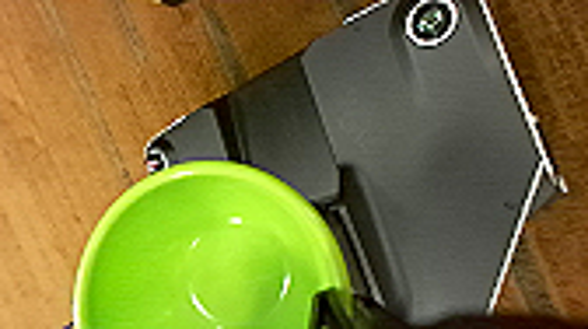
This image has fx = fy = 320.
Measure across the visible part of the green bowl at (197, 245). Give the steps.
Real size ≈ 11.8 cm
Endpoints: (85, 245), (337, 245)
Size in the image = 337 − 85 = 252 px
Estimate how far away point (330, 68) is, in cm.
44.1
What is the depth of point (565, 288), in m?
0.610
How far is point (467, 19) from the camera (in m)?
0.369
